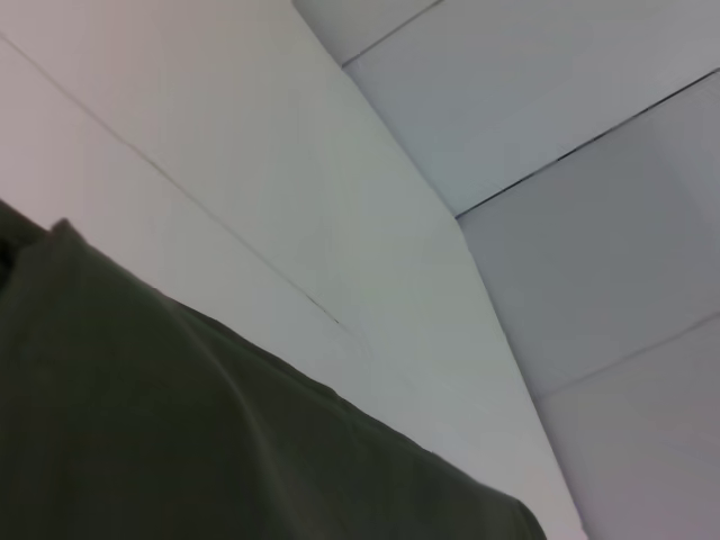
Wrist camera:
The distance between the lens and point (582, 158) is 118.2 centimetres.
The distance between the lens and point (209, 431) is 28.6 centimetres.
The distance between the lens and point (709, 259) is 98.7 centimetres.
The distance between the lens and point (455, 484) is 51.7 centimetres.
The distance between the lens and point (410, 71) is 102.6 centimetres.
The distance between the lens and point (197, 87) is 47.2 centimetres.
